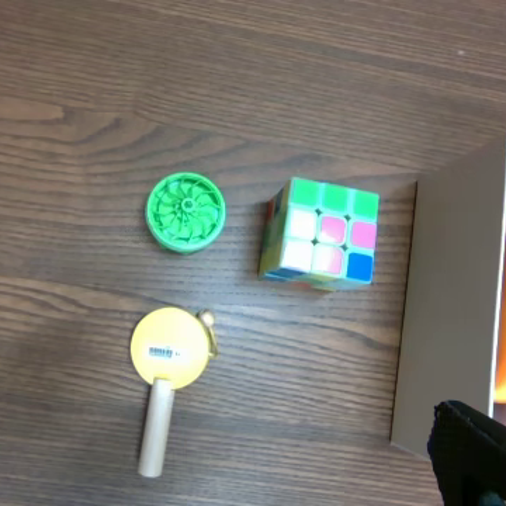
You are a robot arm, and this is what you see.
is the green round disc at (186, 203) over 2 cm wide
1. Yes 2. No
-> 1
What distance is the green round disc at (186, 203) from the camera at?
1. 8 cm 2. 29 cm 3. 15 cm
-> 2
Range to the colour puzzle cube at (316, 255)?
1. 7 cm 2. 27 cm 3. 14 cm
-> 2
